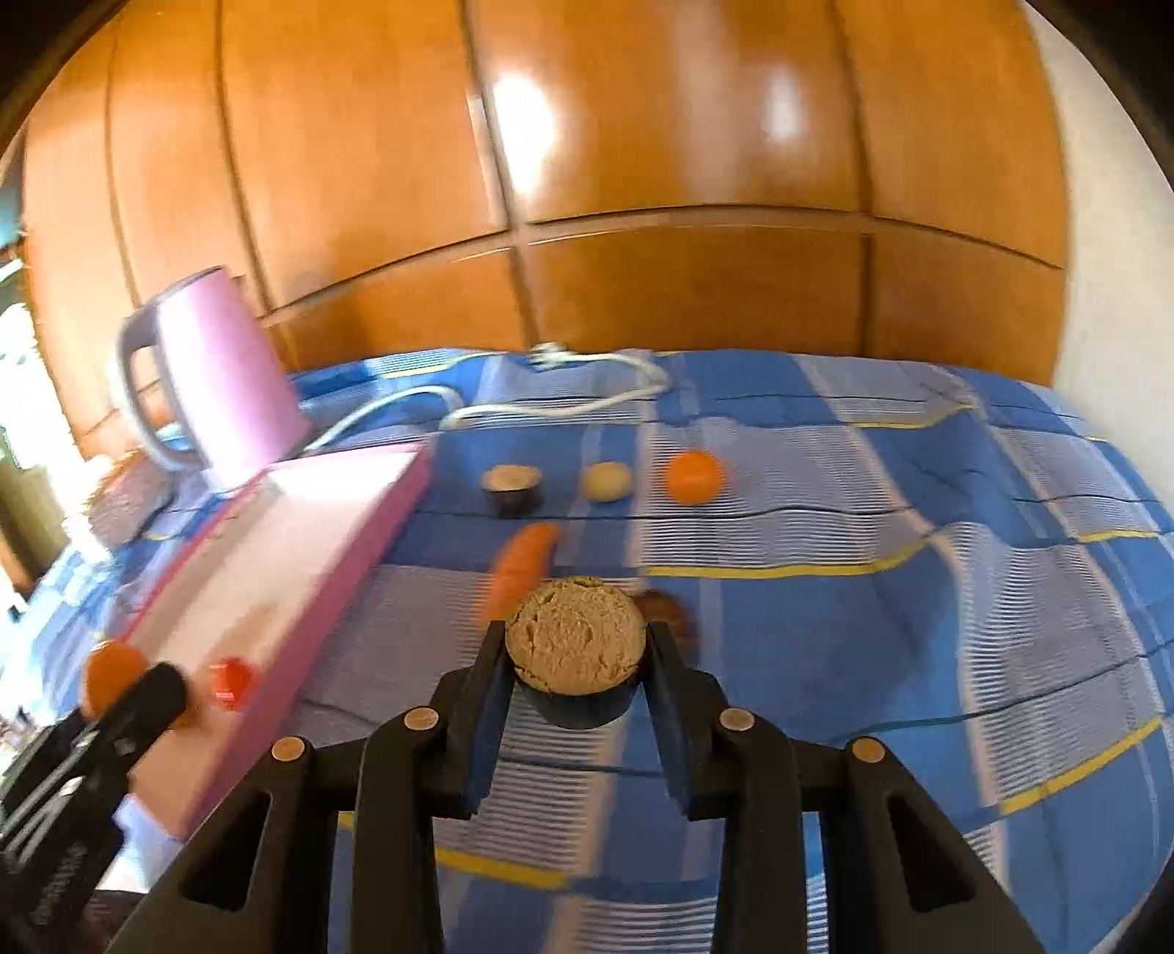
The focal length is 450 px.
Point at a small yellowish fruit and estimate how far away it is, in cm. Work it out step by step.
Location: (606, 481)
Opposite edges: (581, 482), (633, 482)
Apparent size = 633 - 581 = 52 px
Real size: about 3.3 cm
Distance = focal length * real size / apparent size = 450 * 3.3 / 52 = 28.6 cm
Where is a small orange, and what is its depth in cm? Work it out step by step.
Location: (695, 475)
Opposite edges: (664, 478), (726, 478)
Apparent size = 726 - 664 = 62 px
Real size: about 3.8 cm
Distance = focal length * real size / apparent size = 450 * 3.8 / 62 = 27.6 cm
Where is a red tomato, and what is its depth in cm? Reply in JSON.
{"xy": [232, 681], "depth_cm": 16.8}
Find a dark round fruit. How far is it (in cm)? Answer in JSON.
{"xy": [665, 610], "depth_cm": 18.6}
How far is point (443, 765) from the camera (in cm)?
7.0
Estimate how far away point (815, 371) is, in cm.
38.9
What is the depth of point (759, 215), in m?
0.37
